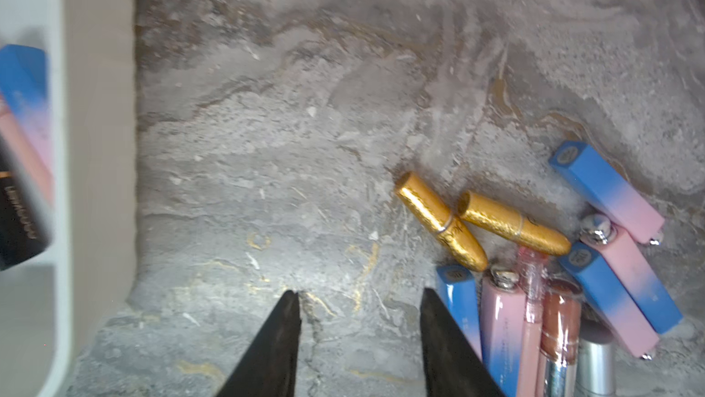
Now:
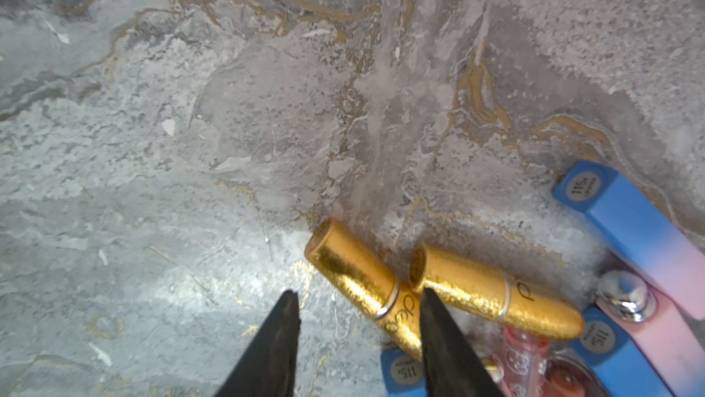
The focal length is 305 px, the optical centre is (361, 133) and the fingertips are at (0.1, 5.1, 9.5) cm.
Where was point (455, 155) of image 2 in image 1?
[486, 134]
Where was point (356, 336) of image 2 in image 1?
[419, 255]
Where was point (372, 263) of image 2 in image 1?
[434, 200]
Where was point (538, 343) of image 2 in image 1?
[540, 256]
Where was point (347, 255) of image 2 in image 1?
[419, 194]
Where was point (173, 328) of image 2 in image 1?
[301, 244]
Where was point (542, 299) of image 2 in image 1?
[543, 227]
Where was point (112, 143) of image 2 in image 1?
[276, 120]
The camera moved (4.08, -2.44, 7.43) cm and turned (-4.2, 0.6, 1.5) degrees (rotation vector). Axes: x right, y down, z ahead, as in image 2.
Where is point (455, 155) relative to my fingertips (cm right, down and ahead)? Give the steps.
In image 1: (486, 134)
Lens distortion: small
With the camera's turn undone = (486, 134) rotated by (4.2, -0.6, -1.5) degrees = (482, 108)
Shift in y = 108 − 155 = -47 px
Pixels from centre = 108 − 133 = -25 px
Depth = (focal length × move down − pixels from centre × move ahead) / shift = (305 × (-2.44) − (-25) × 7.43) / (-47) = (-744.2 − (-185.75)) / (-47) = -558.45 / (-47) = 11.9 cm
Right of the camera = (x − centre x) × depth / focal length = (455 − 361) × 11.9 / 305 = 3.7 cm
Down from the camera = (y − centre y) × depth / focal length = (155 − 133) × 11.9 / 305 = 0.9 cm
Offset = (right, down, depth) − fingertips = (3.7, 0.9, 11.9) − (0.1, 5.1, 9.5) = (3.6, -4.2, 2.4) cm
Would closing now pinch that exact spot? no
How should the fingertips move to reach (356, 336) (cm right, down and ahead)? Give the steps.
In image 1: (419, 255)
Lens distortion: small
With the camera's turn undone = (419, 255) rotated by (4.2, -0.6, -1.5) degrees = (417, 228)
Shift in y = 228 − 336 = -108 px
Pixels from centre = 228 − 133 = 95 px
Depth = (focal length × move down − pixels from centre × move ahead) / shift = (305 × (-2.44) − 95 × 7.43) / (-108) = (-744.2 − 705.85) / (-108) = -1450.05 / (-108) = 13.4 cm
Right of the camera ≈ -0.2 cm
Down from the camera ≈ 8.3 cm
Offset = (right, down, depth) − fingertips = (-0.2, 8.3, 13.4) − (0.1, 5.1, 9.5) = (-0.3, 3.2, 3.9) cm
Would closing now pinch that exact spot? no
